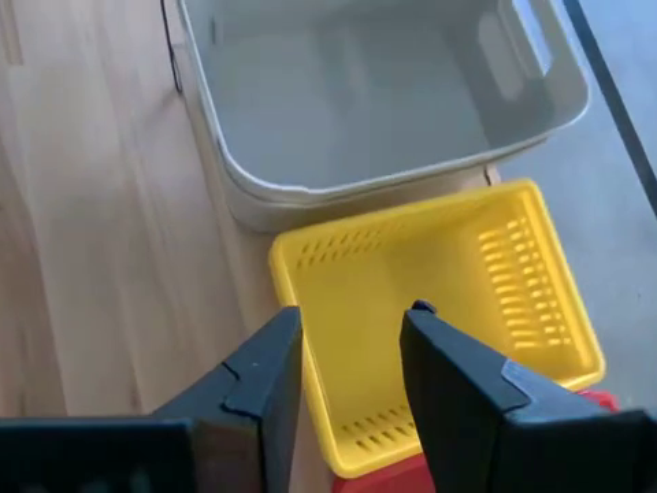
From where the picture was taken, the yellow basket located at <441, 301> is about 29.8 cm away.
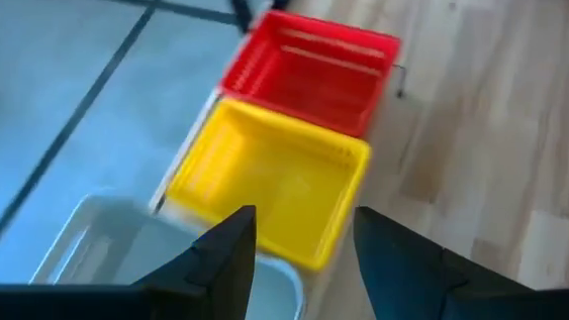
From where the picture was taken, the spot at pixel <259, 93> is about 39.1 cm away.
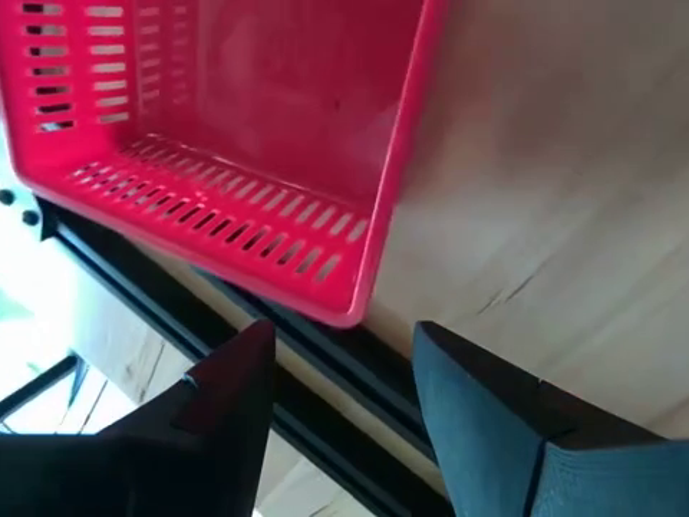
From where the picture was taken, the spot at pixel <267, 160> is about 18.5 cm away.
